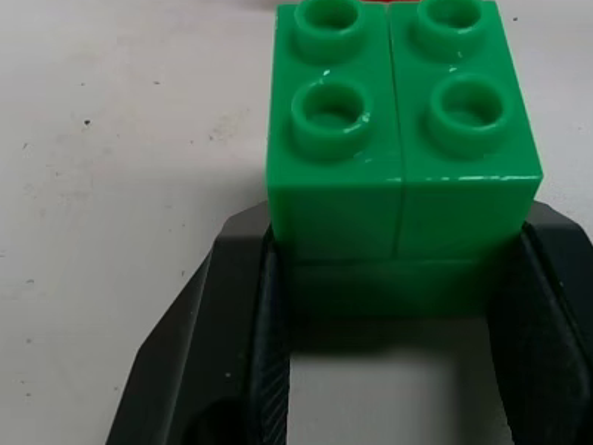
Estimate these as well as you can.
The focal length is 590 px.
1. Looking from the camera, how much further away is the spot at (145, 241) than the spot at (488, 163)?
3.7 cm
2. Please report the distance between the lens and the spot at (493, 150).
7.1 cm
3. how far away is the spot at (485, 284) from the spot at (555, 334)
2.3 cm
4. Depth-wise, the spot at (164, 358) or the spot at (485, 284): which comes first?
the spot at (164, 358)
